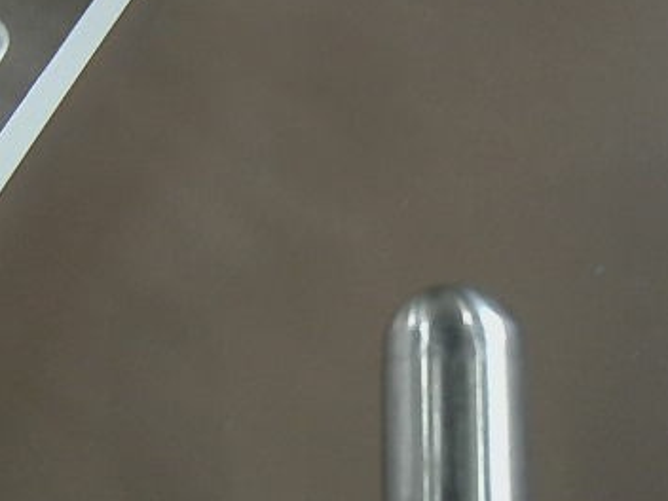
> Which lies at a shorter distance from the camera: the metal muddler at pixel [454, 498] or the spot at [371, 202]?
Of the metal muddler at pixel [454, 498] and the spot at [371, 202], nearest the camera position is the metal muddler at pixel [454, 498].
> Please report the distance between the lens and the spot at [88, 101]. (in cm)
The distance from the camera to the spot at [88, 101] is 31.8 centimeters.
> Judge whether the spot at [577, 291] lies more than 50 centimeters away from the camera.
No.
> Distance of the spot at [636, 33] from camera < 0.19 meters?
No.
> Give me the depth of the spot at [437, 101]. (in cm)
The spot at [437, 101] lies at roughly 29.1 centimeters from the camera.
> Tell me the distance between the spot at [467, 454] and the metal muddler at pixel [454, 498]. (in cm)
Taking depth into account, the spot at [467, 454] and the metal muddler at pixel [454, 498] are 0.5 centimeters apart.
